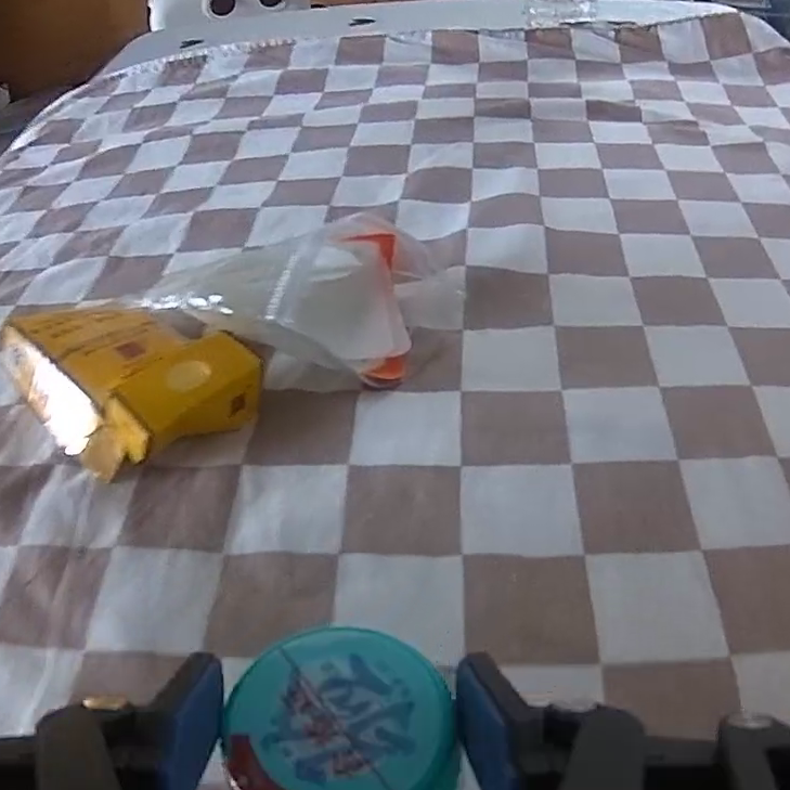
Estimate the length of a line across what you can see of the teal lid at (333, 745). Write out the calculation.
Real span: about 3.8 cm
Edge pixels: (226, 757), (454, 733)
Span in pixels = sqrt((454 - 226)^2 + (757 - 733)^2) = 229 px
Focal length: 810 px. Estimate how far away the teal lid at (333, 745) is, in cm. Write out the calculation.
Distance = focal length * real span / span in pixels = 810 * 3.8 / 229 = 13.4 cm
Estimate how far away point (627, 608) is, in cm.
22.3
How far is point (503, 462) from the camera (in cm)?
27.2
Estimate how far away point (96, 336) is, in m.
0.30
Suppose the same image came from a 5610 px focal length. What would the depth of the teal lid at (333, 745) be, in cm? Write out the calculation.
Distance = focal length * real span / span in pixels = 5610 * 3.8 / 229 = 93.1 cm
